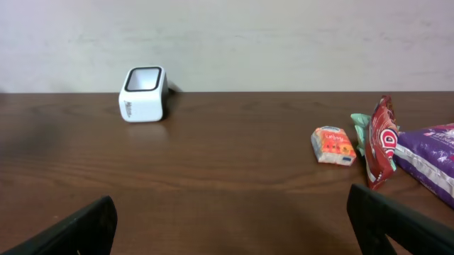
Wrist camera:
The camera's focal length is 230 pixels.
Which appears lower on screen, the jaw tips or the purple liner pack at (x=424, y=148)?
In the photo, the jaw tips appear lower than the purple liner pack at (x=424, y=148).
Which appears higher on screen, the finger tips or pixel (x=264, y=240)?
The finger tips are higher in the shot.
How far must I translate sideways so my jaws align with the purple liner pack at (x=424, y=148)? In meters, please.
Estimate: 0.267 meters right.
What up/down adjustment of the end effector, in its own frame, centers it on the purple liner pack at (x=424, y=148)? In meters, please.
Move the gripper 0.083 meters down.
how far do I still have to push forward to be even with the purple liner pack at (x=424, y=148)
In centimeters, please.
Looks like 19.7 centimeters.
